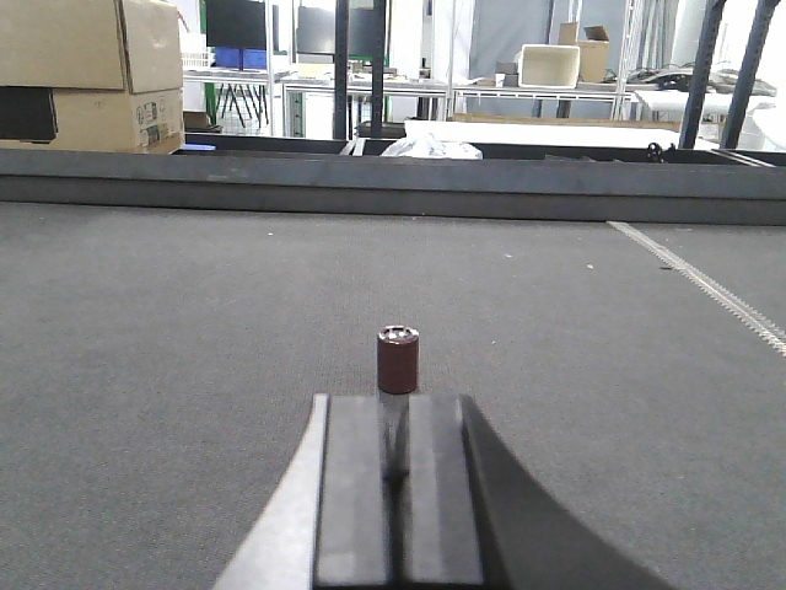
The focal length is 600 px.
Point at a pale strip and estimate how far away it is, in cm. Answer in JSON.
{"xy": [700, 283], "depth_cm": 67.3}
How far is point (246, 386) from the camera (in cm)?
43.7
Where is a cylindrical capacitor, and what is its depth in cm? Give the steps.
Location: (396, 359)
Edge pixels: (398, 326), (398, 393)
Apparent size = 393 - 326 = 67 px
True size: about 4.9 cm
Distance = focal length * true size / apparent size = 600 * 4.9 / 67 = 43.9 cm
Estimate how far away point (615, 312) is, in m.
0.587
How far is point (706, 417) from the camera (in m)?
0.426
